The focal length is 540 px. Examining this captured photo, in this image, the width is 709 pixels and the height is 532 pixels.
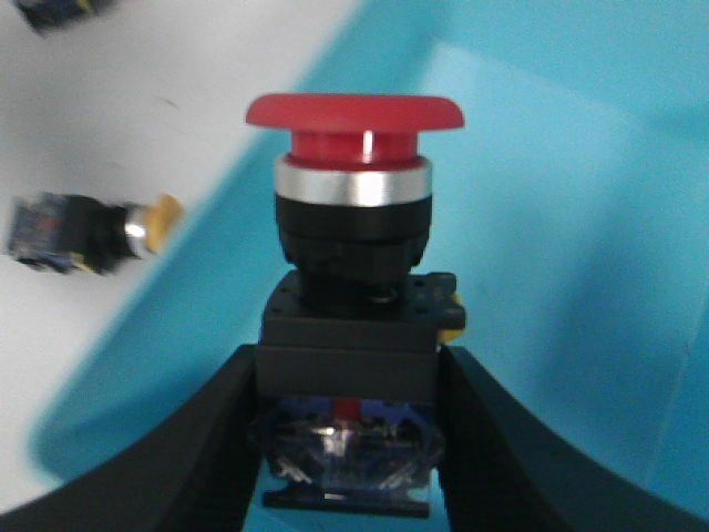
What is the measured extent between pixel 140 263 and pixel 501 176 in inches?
8.43

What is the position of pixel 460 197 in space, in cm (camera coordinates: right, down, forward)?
(6.4, -3.2, 31.9)

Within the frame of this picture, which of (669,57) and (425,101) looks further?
(669,57)

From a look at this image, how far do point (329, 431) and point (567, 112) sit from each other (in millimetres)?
303

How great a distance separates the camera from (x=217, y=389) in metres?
0.091

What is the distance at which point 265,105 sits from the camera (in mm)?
92

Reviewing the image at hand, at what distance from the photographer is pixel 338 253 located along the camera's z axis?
0.315 feet

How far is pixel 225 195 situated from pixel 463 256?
147mm

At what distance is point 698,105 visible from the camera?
0.311 m

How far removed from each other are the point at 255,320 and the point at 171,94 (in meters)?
0.162

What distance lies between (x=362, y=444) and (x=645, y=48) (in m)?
0.289

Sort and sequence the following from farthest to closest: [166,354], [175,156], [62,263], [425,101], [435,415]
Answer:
[175,156]
[62,263]
[166,354]
[435,415]
[425,101]

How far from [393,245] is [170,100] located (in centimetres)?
29.3

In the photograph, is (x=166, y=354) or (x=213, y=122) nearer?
(x=166, y=354)

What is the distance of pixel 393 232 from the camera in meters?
0.095

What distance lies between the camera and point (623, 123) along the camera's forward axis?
1.116 ft

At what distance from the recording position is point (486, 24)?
0.335 metres

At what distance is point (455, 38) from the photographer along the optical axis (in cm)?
35.4

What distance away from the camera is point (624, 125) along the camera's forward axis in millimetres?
339

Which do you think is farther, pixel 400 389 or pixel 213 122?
pixel 213 122

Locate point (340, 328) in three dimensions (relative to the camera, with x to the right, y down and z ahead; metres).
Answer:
(-0.002, 0.014, 0.099)

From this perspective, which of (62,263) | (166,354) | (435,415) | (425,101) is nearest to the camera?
(425,101)

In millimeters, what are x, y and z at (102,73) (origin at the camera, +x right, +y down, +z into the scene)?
(-159, -115, 351)
